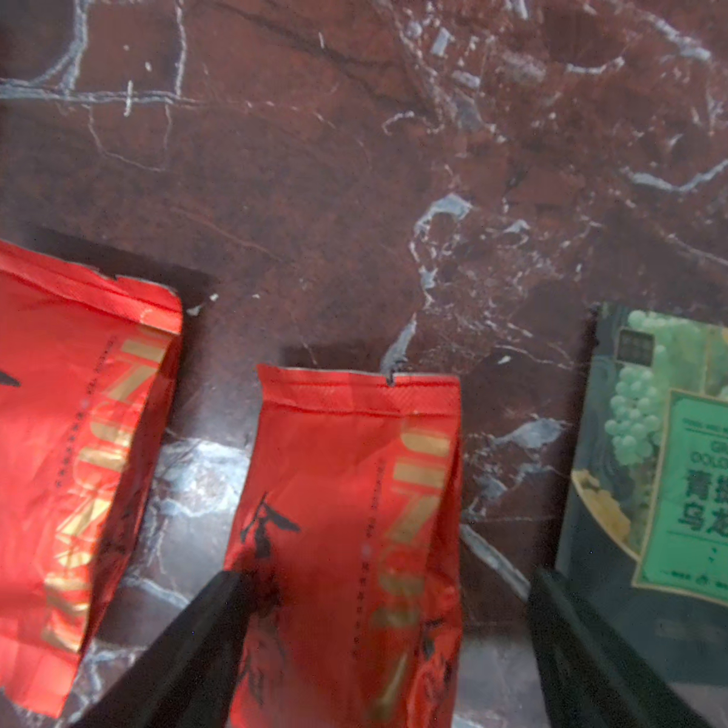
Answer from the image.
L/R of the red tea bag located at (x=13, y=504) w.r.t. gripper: left
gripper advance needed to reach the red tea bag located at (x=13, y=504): 0.4 in
